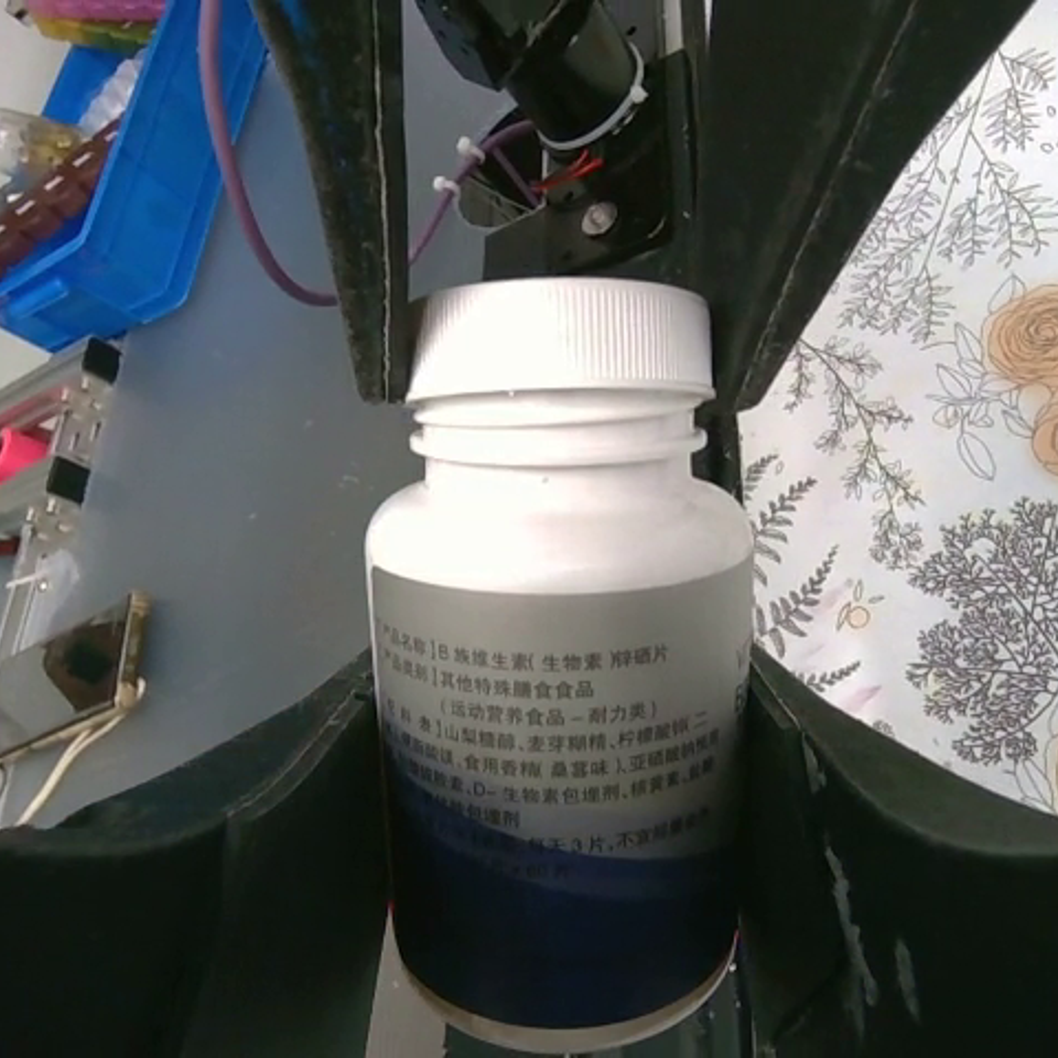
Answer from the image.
* **the ribbed cap at pixel (519, 331) physical width:** 1.2 cm
* **depth to the white pill bottle:** 9.2 cm
* **the grey label longest dimension:** 4.4 cm
* **the ribbed cap at pixel (519, 331) overall length:** 3.4 cm
